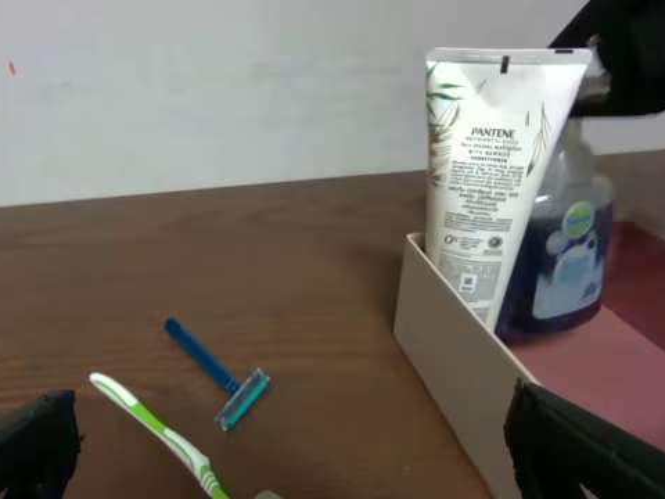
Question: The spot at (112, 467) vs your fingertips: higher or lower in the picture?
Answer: The spot at (112, 467) is lower in the picture.

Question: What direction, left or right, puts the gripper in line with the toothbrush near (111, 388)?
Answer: For the toothbrush near (111, 388), it's left.

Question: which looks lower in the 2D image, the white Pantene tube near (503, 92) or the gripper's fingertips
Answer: In the 2D image, the gripper's fingertips appear lower than the white Pantene tube near (503, 92).

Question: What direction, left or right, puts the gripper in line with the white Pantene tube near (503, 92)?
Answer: For the white Pantene tube near (503, 92), it's right.

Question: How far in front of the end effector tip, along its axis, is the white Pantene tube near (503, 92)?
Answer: Approx. 16.4 cm.

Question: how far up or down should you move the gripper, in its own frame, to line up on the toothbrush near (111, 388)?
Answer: It's 14.7 cm down in the gripper's frame.

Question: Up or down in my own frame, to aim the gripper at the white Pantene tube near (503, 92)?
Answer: It's up.

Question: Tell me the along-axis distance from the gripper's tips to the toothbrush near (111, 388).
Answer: 16.2 cm forward.

